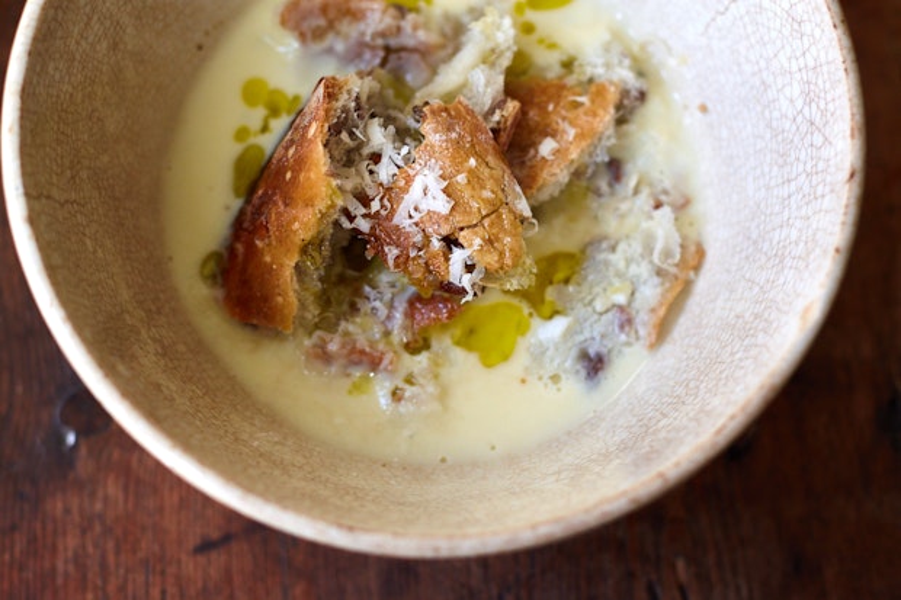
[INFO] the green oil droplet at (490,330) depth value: 12.2 inches
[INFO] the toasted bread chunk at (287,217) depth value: 11.5 inches
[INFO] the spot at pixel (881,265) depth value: 13.0 inches
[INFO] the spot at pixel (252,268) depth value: 11.9 inches
